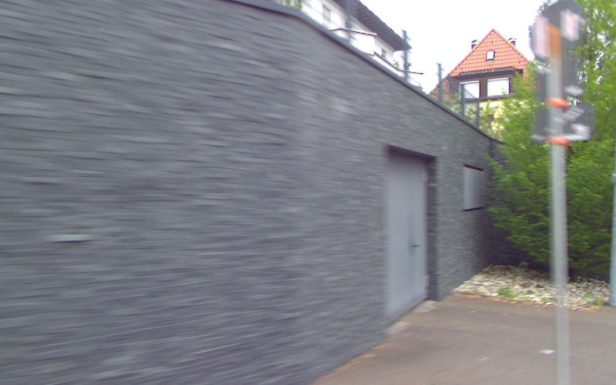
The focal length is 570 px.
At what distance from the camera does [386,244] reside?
6.77 metres

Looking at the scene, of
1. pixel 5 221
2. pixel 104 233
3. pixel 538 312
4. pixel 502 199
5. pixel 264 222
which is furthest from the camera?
pixel 502 199

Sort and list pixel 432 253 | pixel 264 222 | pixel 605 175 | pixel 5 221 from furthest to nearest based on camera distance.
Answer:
1. pixel 605 175
2. pixel 432 253
3. pixel 264 222
4. pixel 5 221

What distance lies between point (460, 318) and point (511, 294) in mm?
2611

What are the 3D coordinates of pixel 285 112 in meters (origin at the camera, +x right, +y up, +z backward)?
(-0.18, 0.61, -4.55)

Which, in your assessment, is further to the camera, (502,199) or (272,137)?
(502,199)

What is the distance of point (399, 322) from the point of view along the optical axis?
7720mm

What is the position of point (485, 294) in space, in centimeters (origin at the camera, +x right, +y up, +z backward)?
(314, -174, -1014)

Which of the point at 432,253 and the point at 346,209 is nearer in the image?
the point at 346,209

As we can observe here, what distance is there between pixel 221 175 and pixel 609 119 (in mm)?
10714

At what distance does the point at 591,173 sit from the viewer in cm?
1154

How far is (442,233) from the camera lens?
31.5 ft

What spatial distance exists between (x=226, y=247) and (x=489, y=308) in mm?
6237

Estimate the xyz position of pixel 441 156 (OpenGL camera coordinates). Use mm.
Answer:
(2197, 562, -9606)

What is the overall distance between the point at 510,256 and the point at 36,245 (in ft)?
45.6

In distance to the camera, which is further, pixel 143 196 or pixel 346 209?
pixel 346 209

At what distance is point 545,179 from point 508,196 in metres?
1.09

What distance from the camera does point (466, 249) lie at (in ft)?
38.4

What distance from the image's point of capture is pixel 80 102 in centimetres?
345

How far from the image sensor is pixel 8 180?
315 cm

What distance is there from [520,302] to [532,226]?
3.20 m

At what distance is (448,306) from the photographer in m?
8.92

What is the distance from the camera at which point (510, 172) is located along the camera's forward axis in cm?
1231
